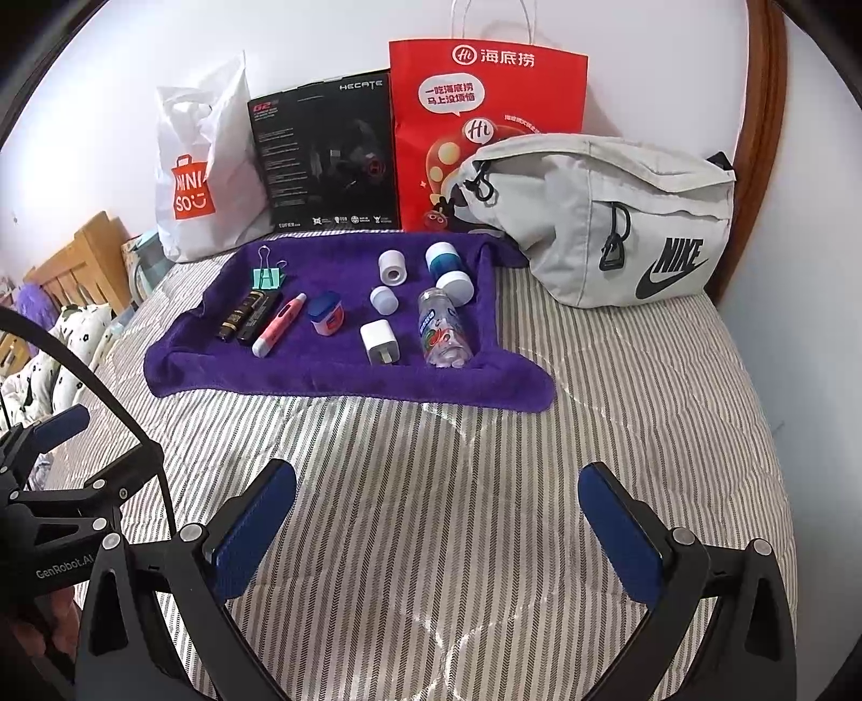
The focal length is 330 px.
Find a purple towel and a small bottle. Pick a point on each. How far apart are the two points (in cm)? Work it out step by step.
Purple towel: pixel (306, 363), depth ≈ 24.6 cm
Small bottle: pixel (441, 332), depth ≈ 26.0 cm
Offset in the image plane ≈ 10.8 cm
Depth offset = 26.0 − 24.6 = 1.4 cm
Straight-line distance = √(offset in the image plane² + depth offset²) = √(10.8² + 1.4²) = 10.9 cm
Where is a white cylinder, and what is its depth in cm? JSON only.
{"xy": [393, 271], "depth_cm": 35.1}
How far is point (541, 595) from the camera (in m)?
0.17
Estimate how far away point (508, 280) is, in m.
0.37
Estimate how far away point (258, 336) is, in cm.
31.1
